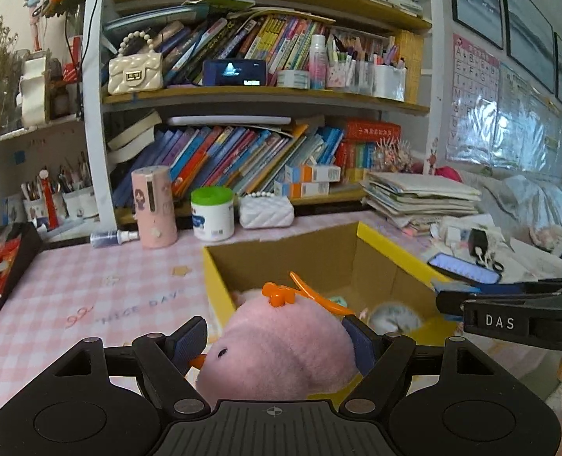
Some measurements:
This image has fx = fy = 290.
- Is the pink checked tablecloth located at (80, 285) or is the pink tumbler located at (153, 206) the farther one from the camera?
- the pink tumbler
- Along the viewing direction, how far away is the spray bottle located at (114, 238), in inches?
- about 22.5in
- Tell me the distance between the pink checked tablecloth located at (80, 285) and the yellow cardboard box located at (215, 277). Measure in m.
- about 0.339m
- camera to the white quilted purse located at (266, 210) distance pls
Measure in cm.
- about 65.4cm
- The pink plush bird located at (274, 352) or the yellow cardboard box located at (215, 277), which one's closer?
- the pink plush bird
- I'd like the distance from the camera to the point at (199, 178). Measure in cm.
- about 71.7cm
